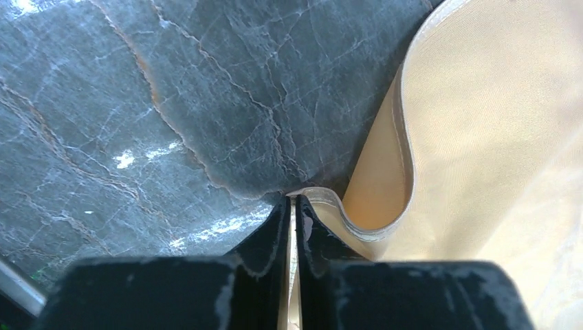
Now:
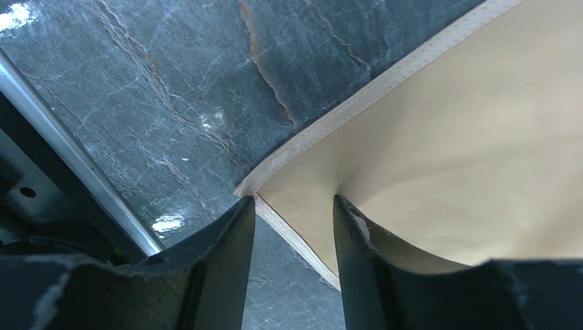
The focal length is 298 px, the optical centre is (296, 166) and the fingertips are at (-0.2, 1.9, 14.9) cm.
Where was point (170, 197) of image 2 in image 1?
[73, 255]
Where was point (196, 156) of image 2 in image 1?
[102, 207]
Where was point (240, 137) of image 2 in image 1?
[150, 184]
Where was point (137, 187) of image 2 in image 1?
[29, 248]
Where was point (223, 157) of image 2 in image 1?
[132, 205]
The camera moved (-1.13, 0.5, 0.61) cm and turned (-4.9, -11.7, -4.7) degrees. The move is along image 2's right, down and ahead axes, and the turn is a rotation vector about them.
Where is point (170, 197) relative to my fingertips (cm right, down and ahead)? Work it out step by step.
Same point in image 1: (73, 255)
Lens distortion: small, but the shift is too small to rely on once the turn is undone
Depth ≈ 14.9 cm
Right of the camera = (x - centre x) * depth / focal length = (170 - 296) * 14.9 / 298 = -6.3 cm
Down from the camera = (y - centre y) * depth / focal length = (197 - 166) * 14.9 / 298 = 1.6 cm
Offset = (right, down, depth) - fingertips = (-6.3, 1.6, 14.9) - (-0.2, 1.9, 14.9) = (-6.1, -0.3, 0.0) cm
Between the fingers? no
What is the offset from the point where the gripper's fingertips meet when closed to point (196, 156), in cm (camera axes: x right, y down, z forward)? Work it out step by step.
Same point in image 1: (102, 207)
Lens distortion: small, but the shift is too small to rely on once the turn is undone
Depth ≈ 13.6 cm
Right of the camera = (x - centre x) * depth / focal length = (196 - 296) * 13.6 / 298 = -4.6 cm
Down from the camera = (y - centre y) * depth / focal length = (156 - 166) * 13.6 / 298 = -0.5 cm
Offset = (right, down, depth) - fingertips = (-4.6, -0.5, 13.6) - (-0.2, 1.9, 14.9) = (-4.4, -2.4, -1.3) cm
Between the fingers? no
